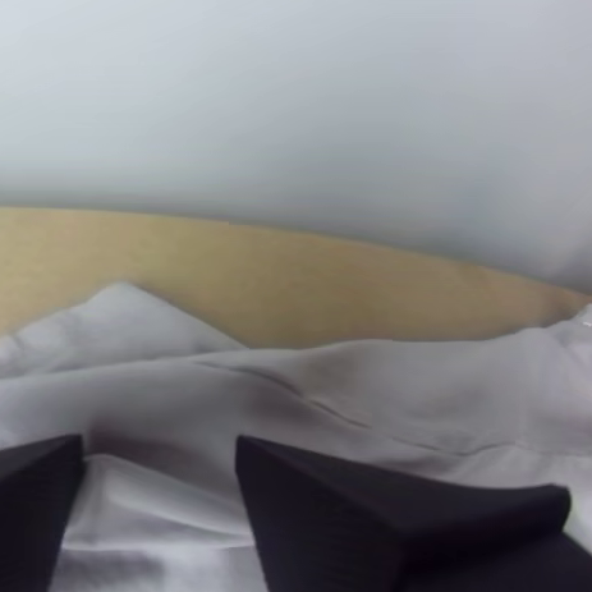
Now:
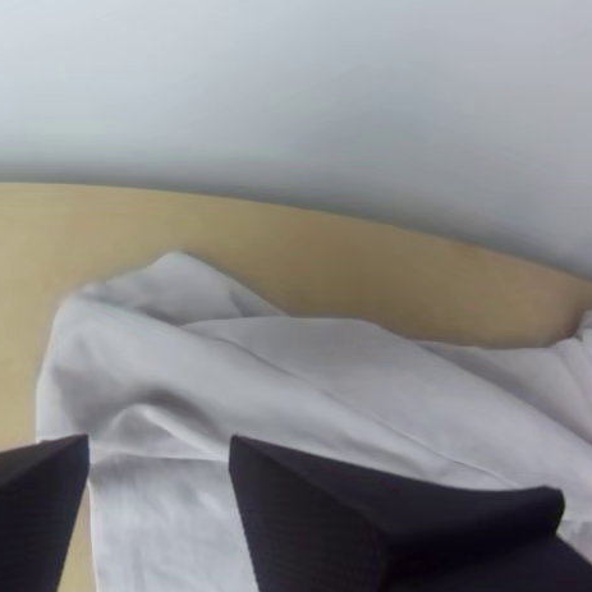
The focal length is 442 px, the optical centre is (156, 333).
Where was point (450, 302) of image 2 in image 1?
[447, 329]
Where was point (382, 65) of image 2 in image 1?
[358, 71]
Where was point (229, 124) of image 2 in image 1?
[189, 142]
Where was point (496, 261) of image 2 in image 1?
[489, 281]
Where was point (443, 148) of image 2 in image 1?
[424, 163]
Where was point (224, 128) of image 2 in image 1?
[184, 147]
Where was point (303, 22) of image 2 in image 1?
[269, 24]
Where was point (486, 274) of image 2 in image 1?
[480, 295]
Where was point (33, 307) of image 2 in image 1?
out of view
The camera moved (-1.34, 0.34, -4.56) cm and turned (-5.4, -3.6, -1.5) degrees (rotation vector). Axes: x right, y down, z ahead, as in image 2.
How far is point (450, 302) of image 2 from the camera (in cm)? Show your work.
In image 1: (447, 329)
Lens distortion: too large to triangulate
Estimated depth ≈ 28.1 cm
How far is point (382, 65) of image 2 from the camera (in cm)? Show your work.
In image 1: (358, 71)
Lens distortion: too large to triangulate
Estimated depth ≈ 29.3 cm
